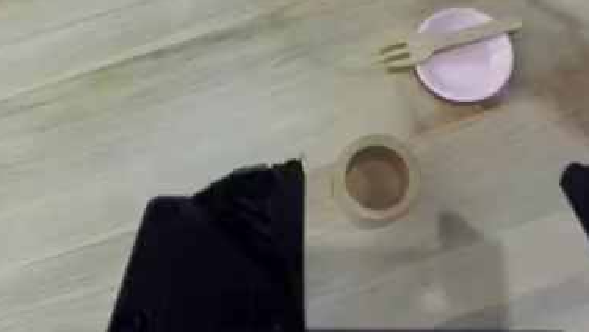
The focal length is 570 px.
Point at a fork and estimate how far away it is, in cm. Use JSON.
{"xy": [408, 54], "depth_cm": 45.2}
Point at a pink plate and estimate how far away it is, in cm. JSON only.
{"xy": [467, 72], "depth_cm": 45.6}
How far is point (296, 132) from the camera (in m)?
0.455
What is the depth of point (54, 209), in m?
0.445
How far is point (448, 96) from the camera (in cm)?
44.6
